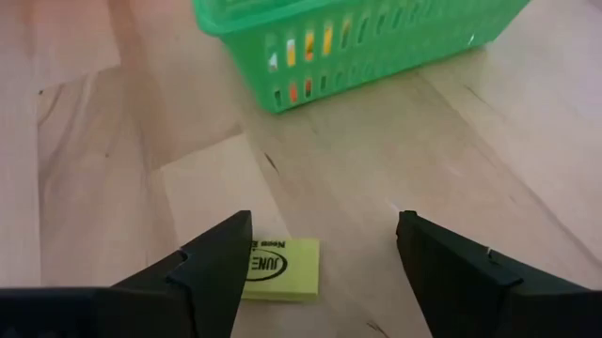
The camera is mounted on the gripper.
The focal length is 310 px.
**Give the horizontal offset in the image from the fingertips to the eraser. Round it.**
2 cm left

